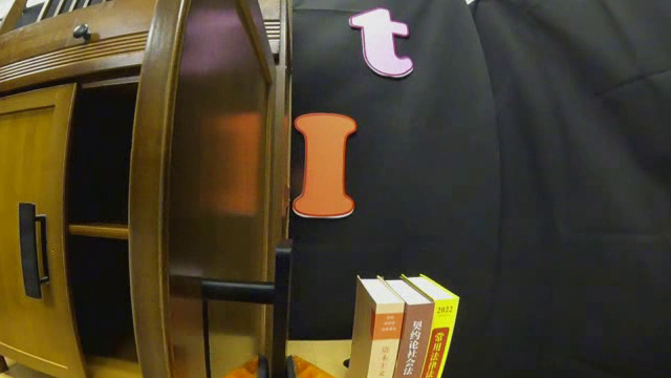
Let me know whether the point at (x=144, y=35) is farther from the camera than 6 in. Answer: yes
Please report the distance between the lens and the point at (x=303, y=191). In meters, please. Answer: The point at (x=303, y=191) sits about 0.923 m away.
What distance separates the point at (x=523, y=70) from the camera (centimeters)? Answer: I'd estimate 91.1 cm.
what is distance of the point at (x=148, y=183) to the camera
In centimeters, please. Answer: I'd say 10.1 cm.
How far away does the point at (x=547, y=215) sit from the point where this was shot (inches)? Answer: It's about 31.9 in away.
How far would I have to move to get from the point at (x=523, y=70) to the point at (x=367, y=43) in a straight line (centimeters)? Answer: approx 52.5 cm
